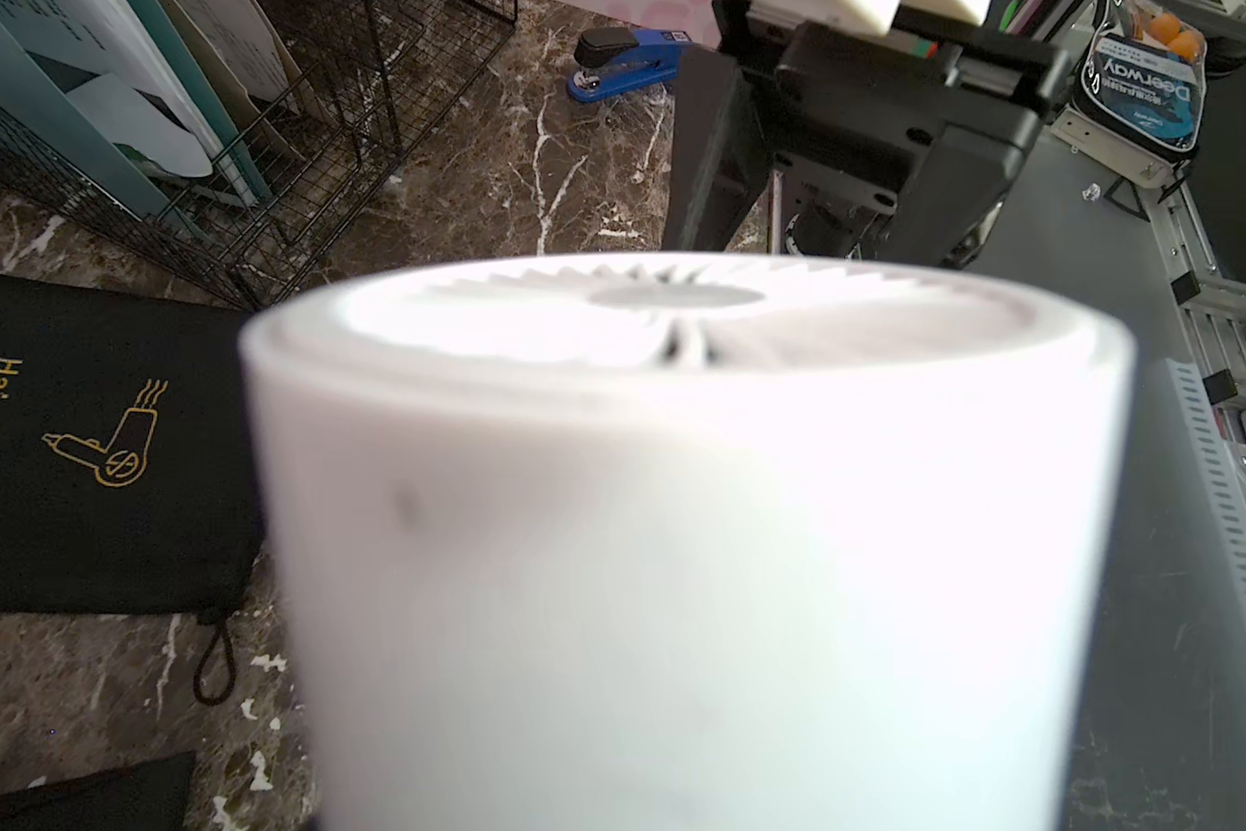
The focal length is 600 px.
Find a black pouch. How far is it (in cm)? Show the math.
Pixel: (47, 455)
Edges: (33, 611), (77, 289)
Size in the image = √((77 - 33)² + (611 - 289)²) = 325 px
Real size ≈ 20.9 cm
Distance = focal length · real size / size in the image = 600 · 20.9 / 325 = 38.6 cm
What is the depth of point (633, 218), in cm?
59.3
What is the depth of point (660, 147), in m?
0.641
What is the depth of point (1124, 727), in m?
0.477
